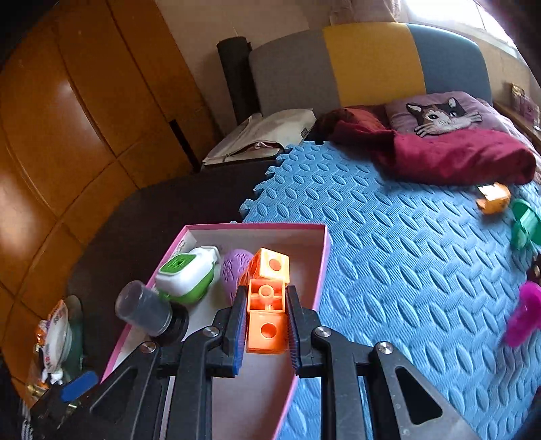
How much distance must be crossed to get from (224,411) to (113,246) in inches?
21.23

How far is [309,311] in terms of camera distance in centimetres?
9.5

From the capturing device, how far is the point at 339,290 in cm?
17.1

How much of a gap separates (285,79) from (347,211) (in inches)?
31.78

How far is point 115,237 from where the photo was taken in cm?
50.5

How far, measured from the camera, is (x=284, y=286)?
114mm

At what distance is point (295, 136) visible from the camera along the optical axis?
0.53 metres

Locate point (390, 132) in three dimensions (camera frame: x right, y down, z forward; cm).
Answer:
(19.1, -15.9, 24.7)

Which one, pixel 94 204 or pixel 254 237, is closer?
pixel 254 237

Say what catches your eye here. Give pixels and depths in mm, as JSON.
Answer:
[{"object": "orange block", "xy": [267, 298], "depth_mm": 103}, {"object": "blue mat", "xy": [389, 254], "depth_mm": 175}, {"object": "jar", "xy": [145, 308], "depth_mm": 158}, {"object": "pink box", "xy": [320, 271], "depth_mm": 153}]

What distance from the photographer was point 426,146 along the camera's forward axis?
0.688ft

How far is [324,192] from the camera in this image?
0.27 meters

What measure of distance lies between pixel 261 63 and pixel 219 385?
1.07m

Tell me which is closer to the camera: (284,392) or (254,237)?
(284,392)

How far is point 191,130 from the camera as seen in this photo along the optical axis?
1089 mm

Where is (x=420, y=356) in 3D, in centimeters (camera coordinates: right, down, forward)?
(11.7, 9.1, 10.5)

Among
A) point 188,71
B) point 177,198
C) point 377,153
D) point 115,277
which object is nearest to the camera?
point 377,153

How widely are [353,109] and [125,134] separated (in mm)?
953
